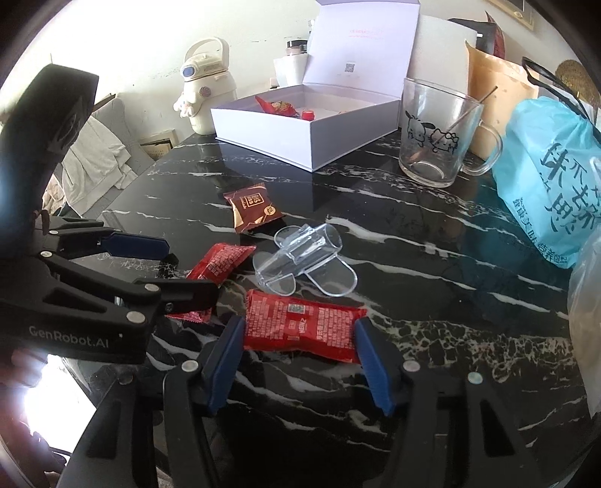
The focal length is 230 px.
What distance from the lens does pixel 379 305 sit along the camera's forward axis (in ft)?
0.452

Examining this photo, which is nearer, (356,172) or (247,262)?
(247,262)

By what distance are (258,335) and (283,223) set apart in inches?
3.97

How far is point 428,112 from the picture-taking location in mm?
153

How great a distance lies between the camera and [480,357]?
0.343ft

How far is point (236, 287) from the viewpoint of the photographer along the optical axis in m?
0.153

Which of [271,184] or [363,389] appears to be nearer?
[363,389]

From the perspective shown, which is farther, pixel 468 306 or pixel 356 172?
pixel 356 172

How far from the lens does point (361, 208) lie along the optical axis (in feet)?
0.644

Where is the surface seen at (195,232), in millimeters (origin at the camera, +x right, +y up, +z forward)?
(-93, 25, 193)

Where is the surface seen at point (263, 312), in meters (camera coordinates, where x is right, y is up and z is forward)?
(-0.020, -0.030, 0.127)

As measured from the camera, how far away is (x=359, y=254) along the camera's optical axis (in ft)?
0.538

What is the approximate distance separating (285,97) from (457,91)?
0.331 m

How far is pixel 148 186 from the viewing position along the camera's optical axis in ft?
0.875

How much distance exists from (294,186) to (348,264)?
0.108m

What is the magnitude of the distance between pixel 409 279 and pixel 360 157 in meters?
0.178

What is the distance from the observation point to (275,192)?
0.220 meters

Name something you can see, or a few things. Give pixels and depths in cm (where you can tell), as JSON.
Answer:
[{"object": "black marble table", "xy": [432, 263], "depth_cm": 15.4}, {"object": "glass mug", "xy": [438, 139]}]
